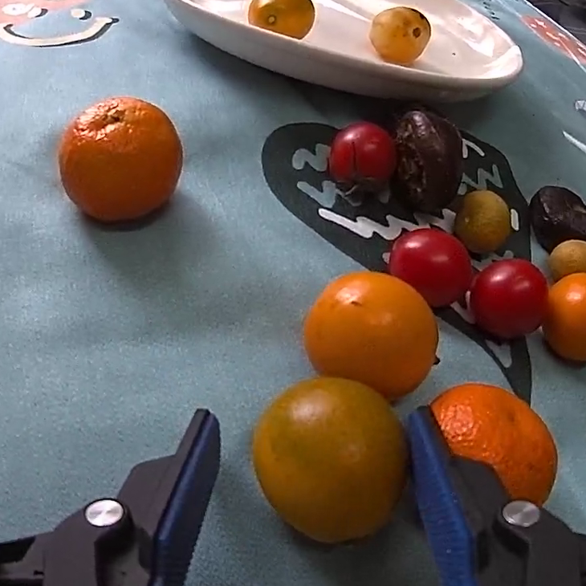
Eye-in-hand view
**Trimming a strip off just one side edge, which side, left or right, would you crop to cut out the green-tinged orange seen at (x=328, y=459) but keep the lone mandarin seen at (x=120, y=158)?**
right

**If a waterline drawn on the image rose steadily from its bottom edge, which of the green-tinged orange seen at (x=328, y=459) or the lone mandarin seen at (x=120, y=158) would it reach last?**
the lone mandarin

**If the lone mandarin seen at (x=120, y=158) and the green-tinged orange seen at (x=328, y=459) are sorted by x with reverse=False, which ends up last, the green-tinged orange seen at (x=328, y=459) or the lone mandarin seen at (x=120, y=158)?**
the green-tinged orange

